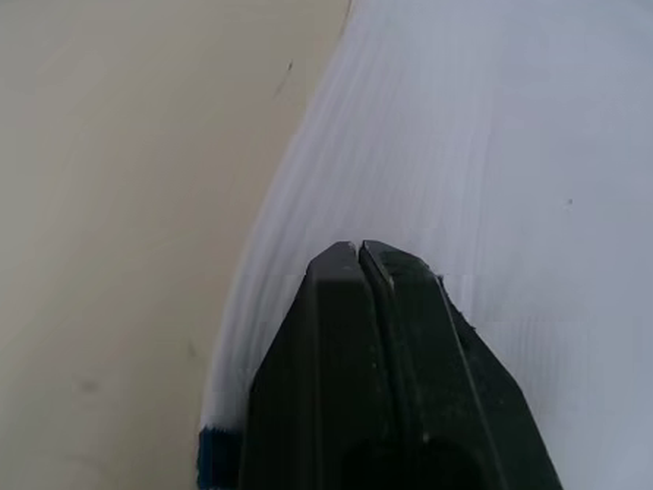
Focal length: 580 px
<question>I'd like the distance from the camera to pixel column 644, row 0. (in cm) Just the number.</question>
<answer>14.1</answer>
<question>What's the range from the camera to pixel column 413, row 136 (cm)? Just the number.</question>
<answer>11.0</answer>
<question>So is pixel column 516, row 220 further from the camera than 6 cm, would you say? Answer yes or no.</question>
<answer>yes</answer>
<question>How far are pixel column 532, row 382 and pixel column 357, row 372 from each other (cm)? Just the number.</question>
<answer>4.5</answer>
